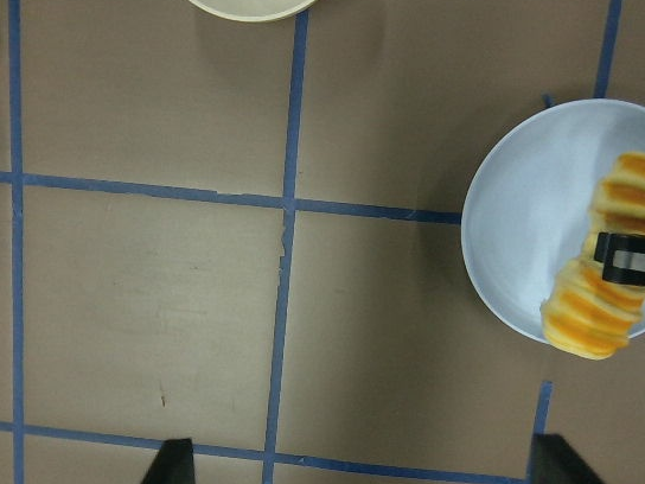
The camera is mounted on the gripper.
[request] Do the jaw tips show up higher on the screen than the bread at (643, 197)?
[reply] no
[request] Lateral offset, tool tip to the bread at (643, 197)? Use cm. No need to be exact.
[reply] right 20
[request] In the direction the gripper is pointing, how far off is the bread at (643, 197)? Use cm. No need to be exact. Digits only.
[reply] 20
